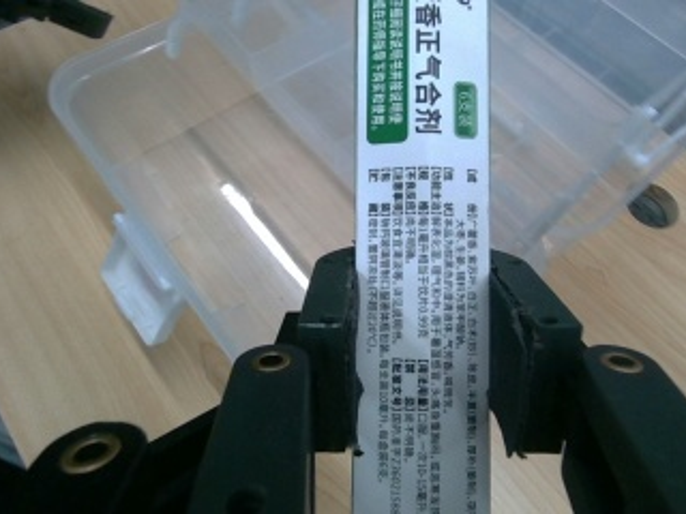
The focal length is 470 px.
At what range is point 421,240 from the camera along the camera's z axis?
0.094 metres

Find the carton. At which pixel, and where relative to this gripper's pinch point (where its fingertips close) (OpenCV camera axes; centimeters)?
[421, 161], offset (-0.1, -2.6, -1.6)

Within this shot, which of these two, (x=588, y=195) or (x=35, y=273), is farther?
(x=588, y=195)

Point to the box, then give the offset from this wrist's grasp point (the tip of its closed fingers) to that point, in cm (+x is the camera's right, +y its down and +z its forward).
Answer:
(245, 118), offset (-10.8, -13.8, 33.8)

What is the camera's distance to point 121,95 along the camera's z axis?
46.1cm

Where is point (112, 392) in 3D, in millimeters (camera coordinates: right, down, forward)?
(-160, 95, 337)

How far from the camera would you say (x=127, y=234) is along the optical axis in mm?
283

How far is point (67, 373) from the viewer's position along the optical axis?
34.3 centimetres

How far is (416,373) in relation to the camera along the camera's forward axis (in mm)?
91

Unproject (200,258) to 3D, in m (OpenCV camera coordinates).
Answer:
(-0.114, 0.001, 0.385)

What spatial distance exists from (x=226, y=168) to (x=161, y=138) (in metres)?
0.070

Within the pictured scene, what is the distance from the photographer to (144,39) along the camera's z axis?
487 mm

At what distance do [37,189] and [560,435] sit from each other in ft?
1.491

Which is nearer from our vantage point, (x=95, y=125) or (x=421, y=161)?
(x=421, y=161)

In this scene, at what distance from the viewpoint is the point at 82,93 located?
0.461 m

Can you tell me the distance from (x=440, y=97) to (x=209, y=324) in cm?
19.7

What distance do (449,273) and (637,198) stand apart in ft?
1.349

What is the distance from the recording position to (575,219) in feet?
1.303
